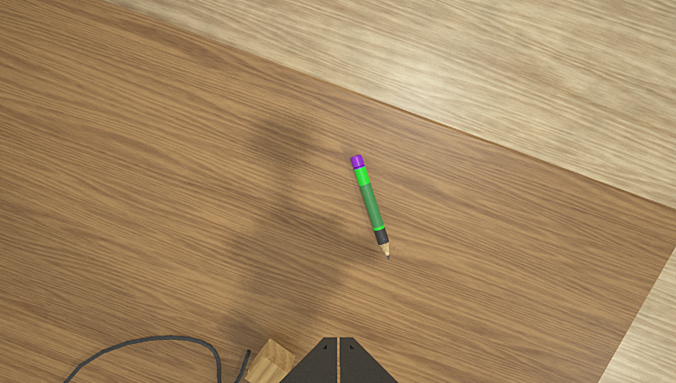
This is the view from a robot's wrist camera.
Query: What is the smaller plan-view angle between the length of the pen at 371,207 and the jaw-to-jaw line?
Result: roughly 72 deg
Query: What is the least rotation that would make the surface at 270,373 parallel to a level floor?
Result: roughly 0 deg
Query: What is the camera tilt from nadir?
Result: roughly 12 deg
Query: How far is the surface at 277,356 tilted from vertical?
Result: roughly 0 deg
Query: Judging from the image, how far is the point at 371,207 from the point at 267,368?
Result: roughly 15.5 centimeters
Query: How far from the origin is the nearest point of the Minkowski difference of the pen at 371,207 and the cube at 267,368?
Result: roughly 12.0 centimeters
